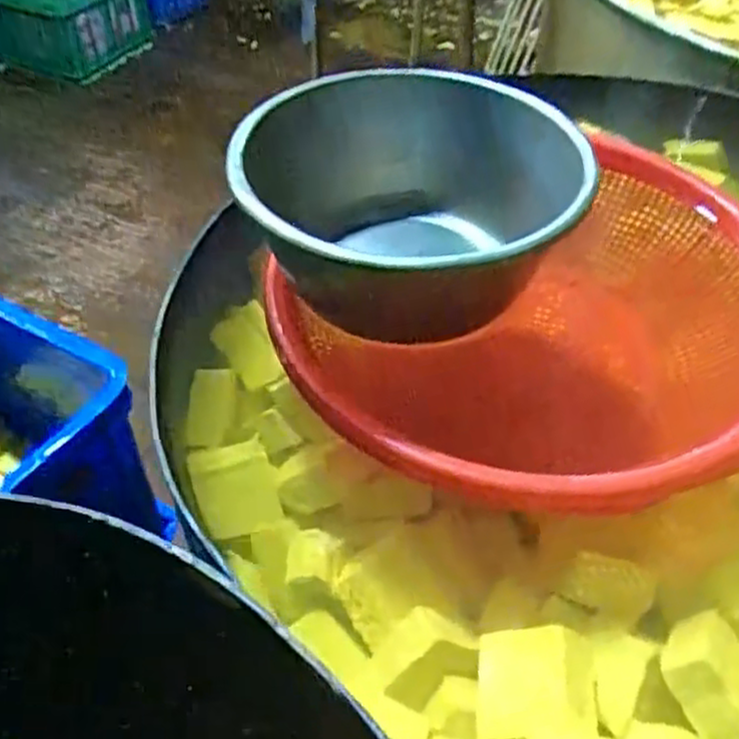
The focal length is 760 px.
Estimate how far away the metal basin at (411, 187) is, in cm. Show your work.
Edges: (229, 190), (598, 190)
Actual span ≈ 21.9 cm
Span in the image = 598 - 229 = 369 px
Distance = focal length × actual span / span in the image = 760 × 21.9 / 369 = 45.1 cm
